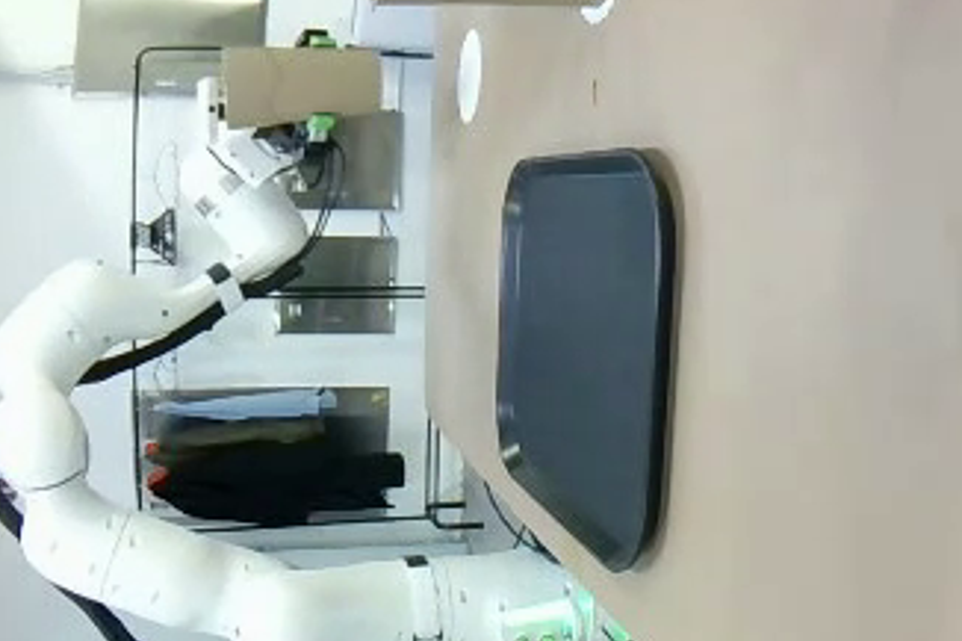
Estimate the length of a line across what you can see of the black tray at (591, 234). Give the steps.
Actual size ≈ 26.3 cm
Edges: (577, 537), (592, 154)
Apparent size = √((592 − 577)² + (537 − 154)²) = 383 px
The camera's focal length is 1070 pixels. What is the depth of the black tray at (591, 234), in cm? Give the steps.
Depth = focal length × actual size / apparent size = 1070 × 26.3 / 383 = 73.5 cm
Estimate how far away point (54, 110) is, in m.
3.937
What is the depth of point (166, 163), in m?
4.131
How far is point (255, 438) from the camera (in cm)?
429.4
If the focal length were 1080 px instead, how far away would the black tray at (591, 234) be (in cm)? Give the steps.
Depth = focal length × actual size / apparent size = 1080 × 26.3 / 383 = 74.2 cm
